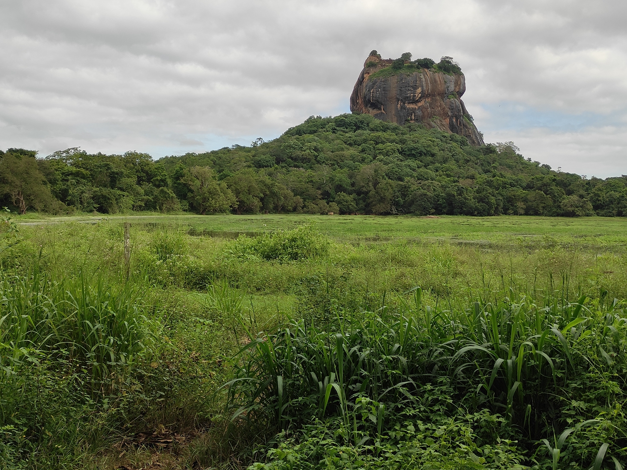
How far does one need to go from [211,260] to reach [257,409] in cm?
889

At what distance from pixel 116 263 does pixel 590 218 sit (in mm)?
51355

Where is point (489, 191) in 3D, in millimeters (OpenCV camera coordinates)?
(21528, -5349, 57588)

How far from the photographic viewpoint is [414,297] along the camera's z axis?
7.16 meters

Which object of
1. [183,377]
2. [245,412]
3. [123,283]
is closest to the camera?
[245,412]

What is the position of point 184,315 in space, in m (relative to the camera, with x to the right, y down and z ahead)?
(-1.73, 1.09, 6.47)

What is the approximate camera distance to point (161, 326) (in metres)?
5.21

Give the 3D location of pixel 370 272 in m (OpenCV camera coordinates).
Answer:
(1.05, 0.69, 8.61)

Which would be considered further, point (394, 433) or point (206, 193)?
point (206, 193)

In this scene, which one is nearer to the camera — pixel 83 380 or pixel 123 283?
pixel 83 380

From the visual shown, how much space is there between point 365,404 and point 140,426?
7.14 feet

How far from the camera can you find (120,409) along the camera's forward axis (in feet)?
13.4

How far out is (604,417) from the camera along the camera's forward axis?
2.94 meters

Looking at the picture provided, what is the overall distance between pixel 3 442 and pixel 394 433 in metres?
2.61

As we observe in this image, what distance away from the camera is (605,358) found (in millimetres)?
3251

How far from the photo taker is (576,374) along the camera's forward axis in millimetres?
3422

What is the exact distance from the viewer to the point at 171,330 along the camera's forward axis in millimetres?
5701

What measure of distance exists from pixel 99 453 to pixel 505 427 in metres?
3.08

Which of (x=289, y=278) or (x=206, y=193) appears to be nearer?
(x=289, y=278)

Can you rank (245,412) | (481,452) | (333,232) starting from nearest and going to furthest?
(481,452)
(245,412)
(333,232)

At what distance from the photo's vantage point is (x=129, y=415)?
14.0 ft

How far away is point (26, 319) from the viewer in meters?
4.27

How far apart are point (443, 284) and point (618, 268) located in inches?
206
